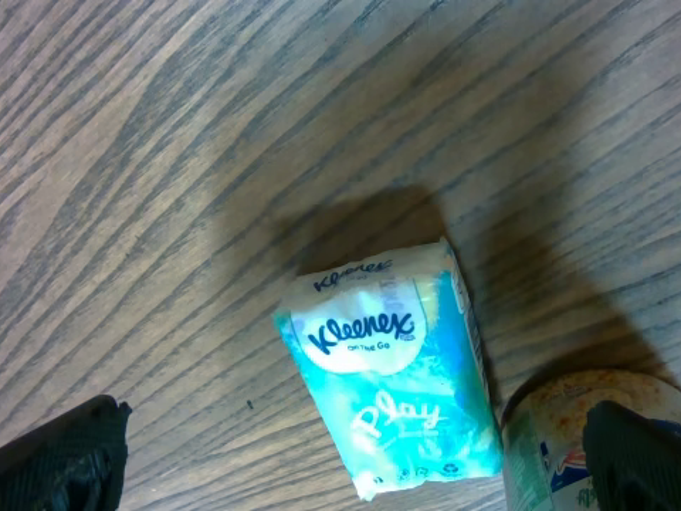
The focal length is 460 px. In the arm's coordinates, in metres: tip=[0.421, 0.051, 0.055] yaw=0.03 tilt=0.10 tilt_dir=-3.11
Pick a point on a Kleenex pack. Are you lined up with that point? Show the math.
Kleenex pack: at (375, 318)
Spot straight below the gripper: (379, 331)
Gap right in the image ~ -0.001 m
Gap up in the image ~ 0.003 m
Image right, in the arm's axes = (cos(yaw), sin(yaw)) = (cos(0.03), sin(0.03)) = (1.000, 0.030)
Image up, in the arm's axes = (-sin(yaw), cos(yaw)) = (-0.030, 1.000)
Move = gap right * image right + gap up * image up = -0.001 * (1.000, 0.030) + 0.003 * (-0.030, 1.000) = (-0.001, 0.003) m
Goal = tip + move = (0.421, 0.051) + (-0.001, 0.003) = (0.420, 0.054) m
Length of the move = sqrt((-0.001)**2 + 0.003**2) = 0.003 m
Lined up (within 0.02 m)? 0.003 < 0.02, so yes
